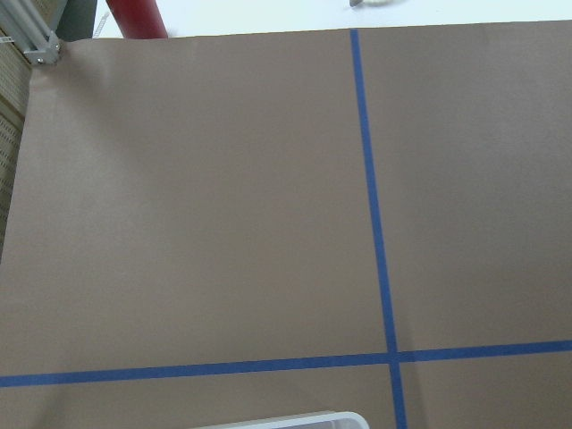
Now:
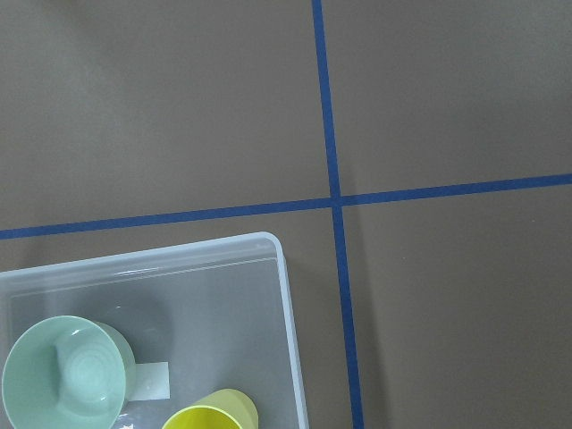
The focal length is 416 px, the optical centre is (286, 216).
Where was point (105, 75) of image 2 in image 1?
[153, 211]
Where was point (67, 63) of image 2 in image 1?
[114, 196]
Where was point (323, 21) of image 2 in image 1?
[373, 176]
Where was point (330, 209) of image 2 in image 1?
[387, 366]
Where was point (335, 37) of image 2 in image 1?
[385, 191]
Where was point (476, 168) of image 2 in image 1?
[528, 328]
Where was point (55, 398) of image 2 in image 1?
out of view
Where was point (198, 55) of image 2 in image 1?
[251, 199]
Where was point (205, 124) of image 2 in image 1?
[256, 268]
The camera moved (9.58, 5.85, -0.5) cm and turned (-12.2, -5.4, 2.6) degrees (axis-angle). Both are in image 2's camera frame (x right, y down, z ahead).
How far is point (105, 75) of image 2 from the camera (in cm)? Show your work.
Same point in image 1: (153, 211)
Lens distortion: small
With the camera's turn undone = (153, 211) rotated by (12.2, 5.4, -2.6) degrees = (190, 127)
Parallax in x = 190 - 105 = 85 px
Pixels from centre = 190 - 286 = -96 px
Depth = (focal length · move right - pixels from centre · move ahead) / parallax = (416 · 9.58 - (-96) · (-0.5)) / 85 = (3985.28 - 48) / 85 = 3937.28 / 85 = 46.3 cm
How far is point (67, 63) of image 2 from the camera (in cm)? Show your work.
Same point in image 1: (114, 196)
Lens distortion: small
With the camera's turn undone = (114, 196) rotated by (12.2, 5.4, -2.6) degrees = (151, 114)
Parallax in x = 151 - 67 = 84 px
Pixels from centre = 151 - 286 = -135 px
Depth = (focal length · move right - pixels from centre · move ahead) / parallax = (416 · 9.58 - (-135) · (-0.5)) / 84 = (3985.28 - 67.5) / 84 = 3917.78 / 84 = 46.6 cm
